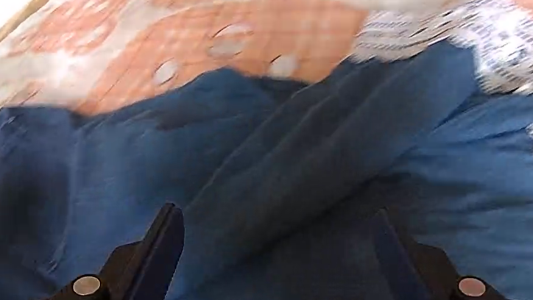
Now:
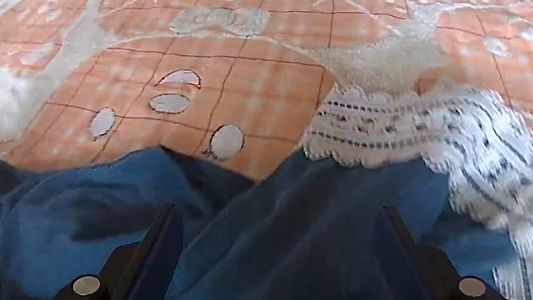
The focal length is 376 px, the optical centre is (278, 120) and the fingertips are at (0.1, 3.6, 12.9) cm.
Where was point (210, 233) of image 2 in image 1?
[281, 113]
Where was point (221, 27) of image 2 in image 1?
out of view
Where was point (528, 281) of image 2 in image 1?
out of view
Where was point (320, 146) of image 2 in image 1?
[364, 54]
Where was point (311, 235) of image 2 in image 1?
[367, 104]
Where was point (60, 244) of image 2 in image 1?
[141, 140]
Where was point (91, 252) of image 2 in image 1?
[172, 139]
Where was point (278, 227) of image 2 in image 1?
[337, 104]
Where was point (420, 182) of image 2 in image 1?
[449, 56]
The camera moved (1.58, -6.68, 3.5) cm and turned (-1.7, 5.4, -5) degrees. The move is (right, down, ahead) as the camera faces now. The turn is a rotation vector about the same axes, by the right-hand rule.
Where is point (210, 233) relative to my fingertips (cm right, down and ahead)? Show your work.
In image 1: (281, 113)
Lens distortion: small
Without the rotation = (281, 113) rotated by (1.7, -5.4, 5) degrees = (247, 101)
Disparity in y = 101 - 233 = -132 px
Pixels from centre = 101 - 120 = -19 px
Depth = (focal length · move down - pixels from centre · move ahead) / disparity = (376 · (-6.68) - (-19) · 3.5) / (-132) = (-2511.68 - (-66.5)) / (-132) = -2445.18 / (-132) = 18.5 cm
Right of the camera ≈ -3.5 cm
Down from the camera ≈ 5.8 cm
From the fingertips = (right, down, depth) - fingertips = (-3.5, 5.8, 18.5) - (0.1, 3.6, 12.9) = (-3.6, 2.2, 5.6) cm
Between the fingers? no
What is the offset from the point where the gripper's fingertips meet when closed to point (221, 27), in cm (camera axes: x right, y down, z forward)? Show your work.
In image 1: out of view, so can't triangulate
Depth by eye ≈ 35.7 cm
Right of the camera ≈ -5.6 cm
Down from the camera ≈ -9.1 cm
From the fingertips = (right, down, depth) - fingertips = (-5.6, -9.1, 35.7) - (0.1, 3.6, 12.9) = (-5.7, -12.7, 22.8) cm
Between the fingers? no
